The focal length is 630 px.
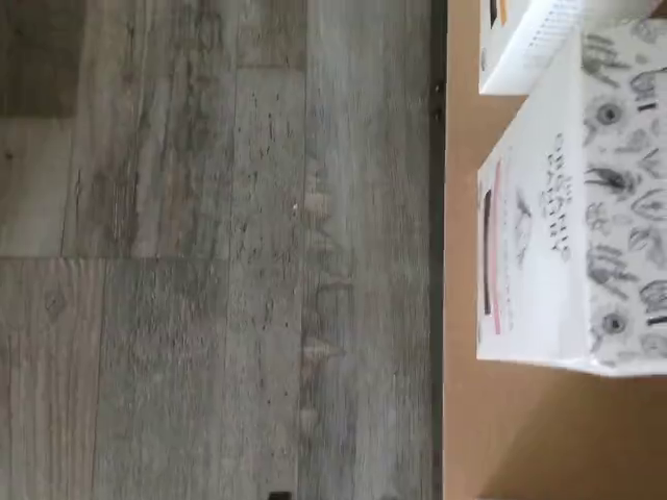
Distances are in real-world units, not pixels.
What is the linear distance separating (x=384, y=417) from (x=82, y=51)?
1.170 feet

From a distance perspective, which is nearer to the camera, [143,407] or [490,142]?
[490,142]

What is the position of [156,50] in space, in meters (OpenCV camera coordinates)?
(-0.142, -0.162, 0.486)

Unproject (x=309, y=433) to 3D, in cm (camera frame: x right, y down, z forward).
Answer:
(-2.4, 12.2, 44.4)

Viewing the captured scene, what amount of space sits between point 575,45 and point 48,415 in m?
0.405

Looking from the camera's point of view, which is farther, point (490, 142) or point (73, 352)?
point (73, 352)

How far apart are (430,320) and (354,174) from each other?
0.123 meters

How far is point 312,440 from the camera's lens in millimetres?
443

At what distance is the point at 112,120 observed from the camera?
47.6cm

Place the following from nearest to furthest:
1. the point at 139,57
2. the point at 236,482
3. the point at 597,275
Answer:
the point at 597,275
the point at 236,482
the point at 139,57

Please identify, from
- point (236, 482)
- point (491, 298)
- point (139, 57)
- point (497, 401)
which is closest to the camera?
point (491, 298)

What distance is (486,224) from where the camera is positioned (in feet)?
1.171

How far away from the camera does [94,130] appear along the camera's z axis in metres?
0.475

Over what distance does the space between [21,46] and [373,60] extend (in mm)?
271

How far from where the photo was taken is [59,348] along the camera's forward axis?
1.473 feet

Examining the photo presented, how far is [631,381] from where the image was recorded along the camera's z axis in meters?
0.379

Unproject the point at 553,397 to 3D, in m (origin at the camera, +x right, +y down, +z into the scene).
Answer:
(0.127, 0.082, 0.380)

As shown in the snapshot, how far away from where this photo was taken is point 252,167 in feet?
1.550

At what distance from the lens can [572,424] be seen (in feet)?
1.238

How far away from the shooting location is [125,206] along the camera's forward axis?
1.528 ft

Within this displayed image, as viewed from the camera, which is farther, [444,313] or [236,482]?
[236,482]

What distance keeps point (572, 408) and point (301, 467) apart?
0.186m

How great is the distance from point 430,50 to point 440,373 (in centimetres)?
24.7
